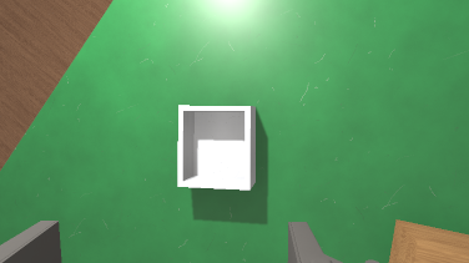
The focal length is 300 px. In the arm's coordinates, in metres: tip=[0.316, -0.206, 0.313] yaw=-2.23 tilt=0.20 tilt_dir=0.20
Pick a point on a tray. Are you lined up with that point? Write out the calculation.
Tray: at (217, 147)
Where the gripper would land: (260, 158)
Offset right in the image ≈ -0.055 m
Offset up in the image ≈ 0.013 m
Image right, in the arm's axes = (cos(yaw), sin(yaw)) = (cos(-2.23), sin(-2.23)) = (-0.612, -0.790)
Image up, in the arm's axes = (-sin(yaw), cos(yaw)) = (0.790, -0.612)
Move = offset right × image right + offset up × image up = -0.055 × (-0.612, -0.790) + 0.013 × (0.790, -0.612) = (0.044, 0.035) m
Goal = tip + move = (0.316, -0.206) + (0.044, 0.035) = (0.360, -0.171) m
Distance to move = √(0.044² + 0.035²) = 0.056 m
Lined up (within 0.02 m)? 0.056 ≥ 0.02, so no
